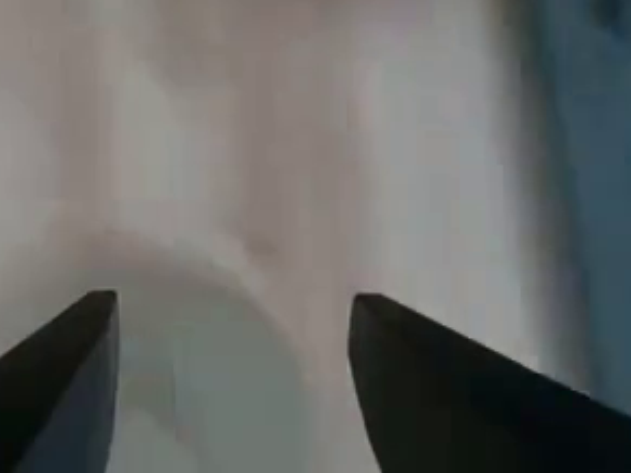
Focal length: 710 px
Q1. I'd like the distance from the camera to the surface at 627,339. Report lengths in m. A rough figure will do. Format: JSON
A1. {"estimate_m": 0.55}

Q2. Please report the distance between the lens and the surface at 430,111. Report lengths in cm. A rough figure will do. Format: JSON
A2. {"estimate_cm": 50}

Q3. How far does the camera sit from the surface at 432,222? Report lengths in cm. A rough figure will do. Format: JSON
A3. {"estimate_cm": 48}

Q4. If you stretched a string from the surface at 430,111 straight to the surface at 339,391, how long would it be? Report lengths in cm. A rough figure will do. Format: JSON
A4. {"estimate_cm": 20}

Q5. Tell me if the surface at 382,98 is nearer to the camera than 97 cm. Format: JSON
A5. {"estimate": true}

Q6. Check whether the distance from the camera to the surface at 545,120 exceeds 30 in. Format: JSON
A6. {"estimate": false}

